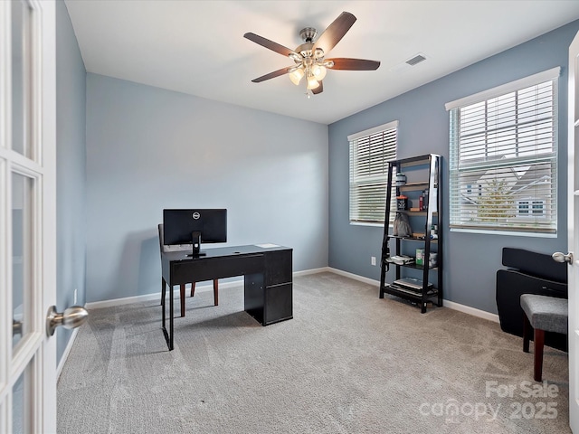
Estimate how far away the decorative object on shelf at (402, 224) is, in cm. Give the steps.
Edge pixels: (402, 212), (402, 237)
Physical size ≈ 30.9 cm
Apparent size = 237 - 212 = 25 px
Focal length ≈ 280 px
Depth = focal length × physical size / apparent size = 280 × 30.9 / 25 = 346.1 cm
